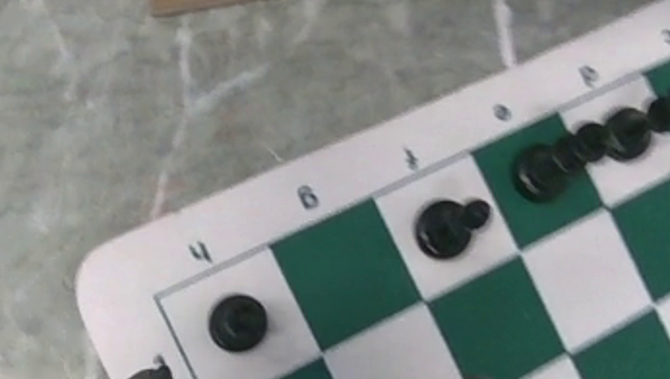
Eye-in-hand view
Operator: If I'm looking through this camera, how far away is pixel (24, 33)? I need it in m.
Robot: 0.257m.
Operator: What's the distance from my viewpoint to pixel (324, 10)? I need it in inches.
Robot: 11.0in.
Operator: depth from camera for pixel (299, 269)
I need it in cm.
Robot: 25.6cm.
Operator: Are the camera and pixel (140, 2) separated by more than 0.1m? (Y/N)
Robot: Y.
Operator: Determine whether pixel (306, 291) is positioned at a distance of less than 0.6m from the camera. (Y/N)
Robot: Y.
